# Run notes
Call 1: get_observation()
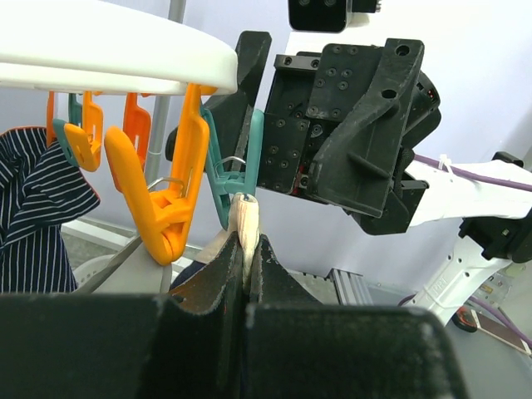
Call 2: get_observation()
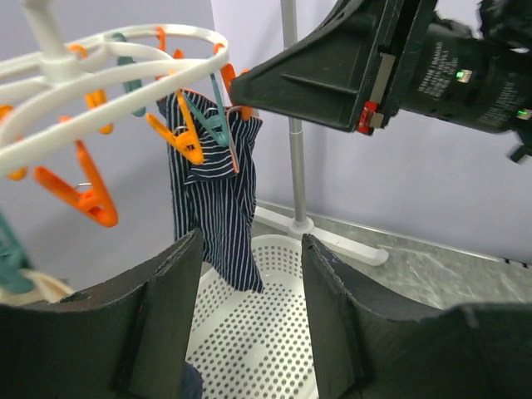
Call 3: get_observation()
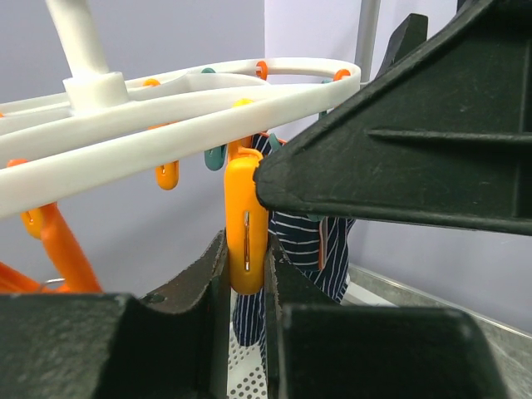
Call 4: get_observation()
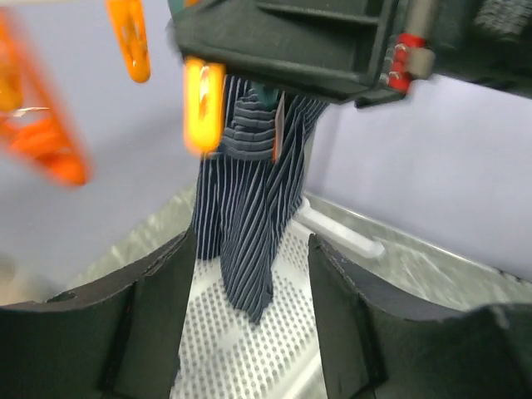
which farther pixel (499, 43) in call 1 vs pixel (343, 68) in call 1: Pixel (499, 43) in call 1.
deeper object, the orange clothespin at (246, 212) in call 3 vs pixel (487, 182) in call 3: The orange clothespin at (246, 212) in call 3.
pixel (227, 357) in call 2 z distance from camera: 50.2 cm.
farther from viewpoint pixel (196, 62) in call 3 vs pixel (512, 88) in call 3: Pixel (196, 62) in call 3.
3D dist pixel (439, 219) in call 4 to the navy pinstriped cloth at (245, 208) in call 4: 51.2 cm.
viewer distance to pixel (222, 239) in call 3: 13.0 cm.
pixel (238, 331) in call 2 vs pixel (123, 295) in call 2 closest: Pixel (123, 295) in call 2.
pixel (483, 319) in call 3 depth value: 57.7 cm.
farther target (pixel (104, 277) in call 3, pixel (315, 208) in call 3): Pixel (104, 277) in call 3.
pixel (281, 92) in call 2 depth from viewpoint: 20.5 cm.
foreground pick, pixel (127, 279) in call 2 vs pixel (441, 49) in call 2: Pixel (127, 279) in call 2.
